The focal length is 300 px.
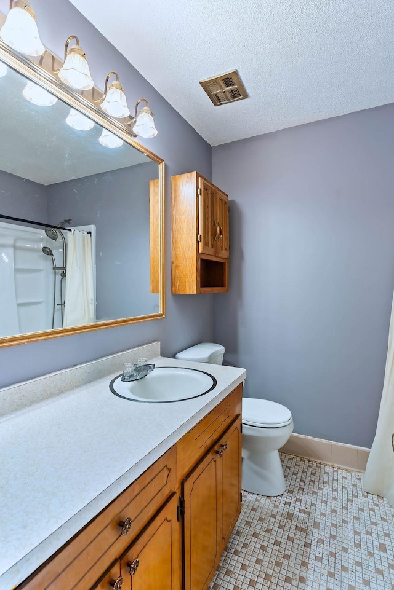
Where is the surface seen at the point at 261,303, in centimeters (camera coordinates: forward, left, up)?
(228, -49, -7)

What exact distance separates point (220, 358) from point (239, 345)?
30 centimetres

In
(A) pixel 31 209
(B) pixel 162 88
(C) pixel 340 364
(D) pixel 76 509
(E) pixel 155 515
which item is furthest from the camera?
(C) pixel 340 364

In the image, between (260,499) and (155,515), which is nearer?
(155,515)

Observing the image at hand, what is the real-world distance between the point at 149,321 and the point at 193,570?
107 centimetres

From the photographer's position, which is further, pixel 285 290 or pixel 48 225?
pixel 285 290

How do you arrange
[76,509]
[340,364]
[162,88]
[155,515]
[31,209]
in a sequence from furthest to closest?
1. [340,364]
2. [162,88]
3. [31,209]
4. [155,515]
5. [76,509]

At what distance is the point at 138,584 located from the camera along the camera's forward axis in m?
0.73

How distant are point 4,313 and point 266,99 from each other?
72.7 inches

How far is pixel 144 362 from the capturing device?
1.42m

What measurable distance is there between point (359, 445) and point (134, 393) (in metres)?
1.65

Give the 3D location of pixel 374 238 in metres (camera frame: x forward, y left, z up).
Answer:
(1.92, -1.14, 0.36)

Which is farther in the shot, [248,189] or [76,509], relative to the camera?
[248,189]

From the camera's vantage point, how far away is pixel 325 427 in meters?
2.10

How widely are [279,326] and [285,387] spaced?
46 cm

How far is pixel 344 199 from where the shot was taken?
200 cm

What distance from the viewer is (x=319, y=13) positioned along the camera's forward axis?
127 centimetres

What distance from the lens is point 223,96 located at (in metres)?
1.79

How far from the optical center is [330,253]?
2.05 metres

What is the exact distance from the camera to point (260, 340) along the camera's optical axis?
7.50 feet

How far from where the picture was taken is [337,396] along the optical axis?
6.75 ft

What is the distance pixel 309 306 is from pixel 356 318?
11.9 inches

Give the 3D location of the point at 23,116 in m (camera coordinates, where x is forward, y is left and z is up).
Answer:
(1.03, 0.60, 0.62)
